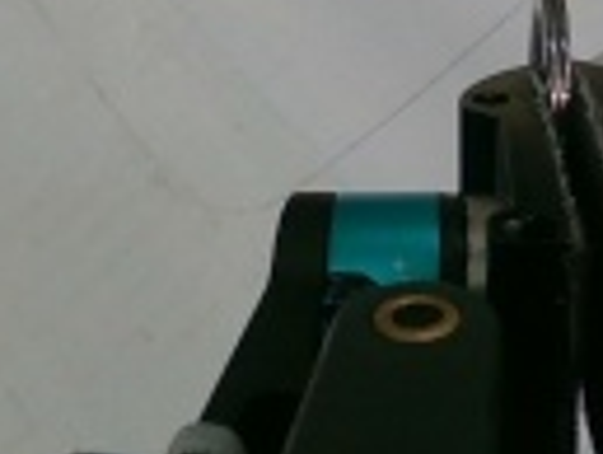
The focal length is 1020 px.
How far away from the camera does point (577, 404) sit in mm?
83

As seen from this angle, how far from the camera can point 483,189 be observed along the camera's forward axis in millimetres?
110

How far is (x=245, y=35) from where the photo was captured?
1.059 ft

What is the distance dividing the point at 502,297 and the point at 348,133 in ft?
0.74

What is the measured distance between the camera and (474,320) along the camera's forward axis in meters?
0.07

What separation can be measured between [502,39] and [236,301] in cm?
10.9

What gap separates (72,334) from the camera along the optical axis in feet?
1.00

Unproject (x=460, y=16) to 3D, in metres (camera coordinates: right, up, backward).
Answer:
(0.049, 0.065, -0.305)

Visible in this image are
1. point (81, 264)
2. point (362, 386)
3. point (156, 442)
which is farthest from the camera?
point (81, 264)

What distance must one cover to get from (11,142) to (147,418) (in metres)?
0.10

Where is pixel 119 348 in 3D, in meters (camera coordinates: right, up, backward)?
(-0.050, -0.033, -0.301)

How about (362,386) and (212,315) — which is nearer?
(362,386)

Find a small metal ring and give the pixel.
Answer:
(549, 35)

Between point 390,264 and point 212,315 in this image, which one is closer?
point 390,264

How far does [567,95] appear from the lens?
4.26 inches

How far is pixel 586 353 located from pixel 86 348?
232 mm

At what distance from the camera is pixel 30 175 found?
12.88 inches

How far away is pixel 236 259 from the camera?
30.0 centimetres
